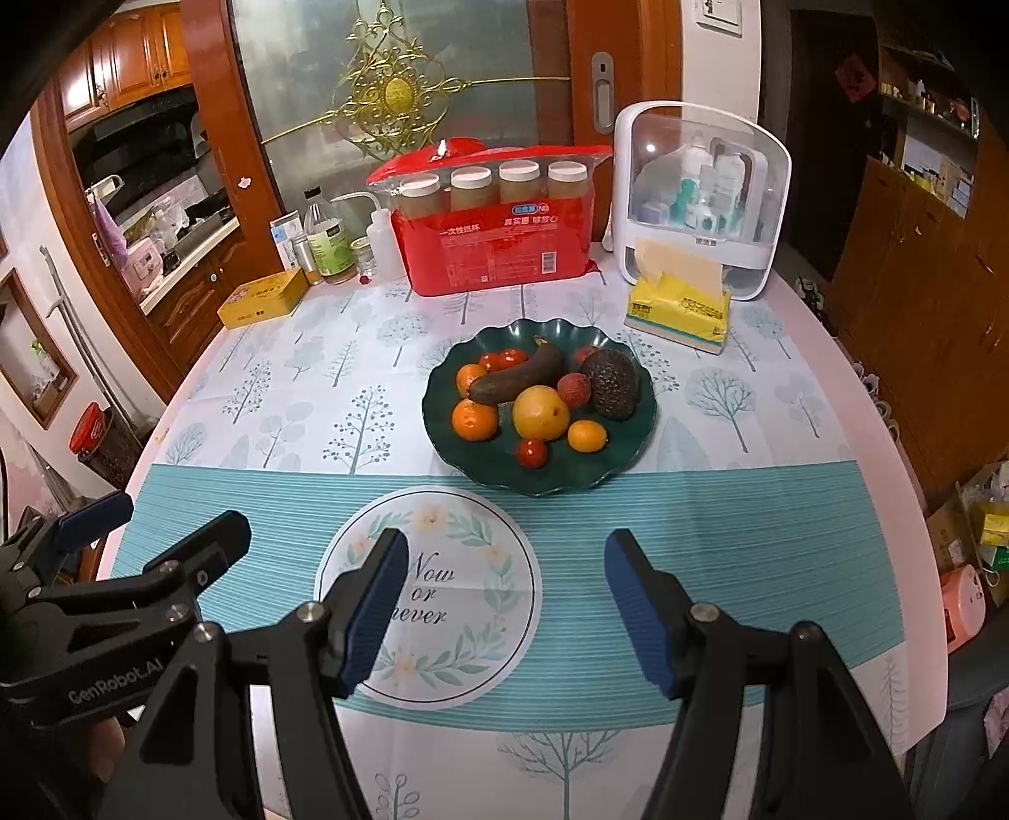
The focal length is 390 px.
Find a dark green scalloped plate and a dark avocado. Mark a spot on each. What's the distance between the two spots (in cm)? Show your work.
Dark green scalloped plate: pixel (489, 462), depth ≈ 35.9 cm
Dark avocado: pixel (611, 374), depth ≈ 35.1 cm
Offset across the image ≈ 14.2 cm
Depth offset = 35.9 − 35.1 = 0.8 cm
Straight-line distance = √(offset across the image² + depth offset²) = √(14.2² + 0.8²) = 14.2 cm
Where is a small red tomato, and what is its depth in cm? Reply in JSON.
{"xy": [530, 451], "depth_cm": 34.4}
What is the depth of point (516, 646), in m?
0.265
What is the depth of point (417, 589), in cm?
29.8
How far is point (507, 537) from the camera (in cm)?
32.2
